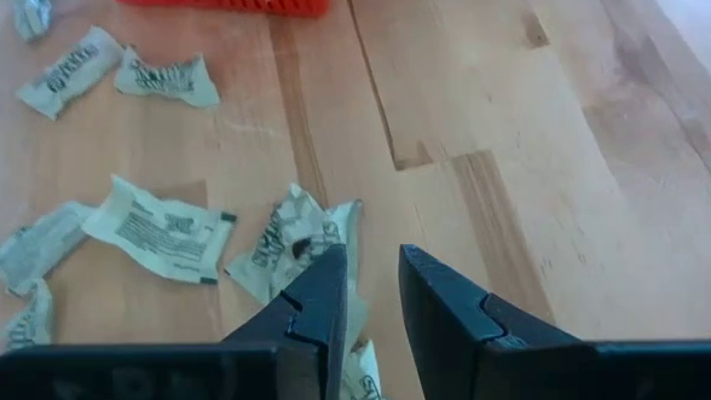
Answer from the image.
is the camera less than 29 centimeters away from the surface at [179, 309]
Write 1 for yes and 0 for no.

1

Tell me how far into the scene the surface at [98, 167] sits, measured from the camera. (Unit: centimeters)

19.1 centimeters from the camera.

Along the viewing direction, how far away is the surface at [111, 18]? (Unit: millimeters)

Its depth is about 219 millimeters.

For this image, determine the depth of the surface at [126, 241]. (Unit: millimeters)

It's roughly 164 millimeters from the lens.

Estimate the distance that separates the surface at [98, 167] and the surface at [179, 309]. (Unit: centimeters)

Straight line: 8.6 centimeters.

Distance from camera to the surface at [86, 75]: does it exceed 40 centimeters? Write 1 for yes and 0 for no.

0

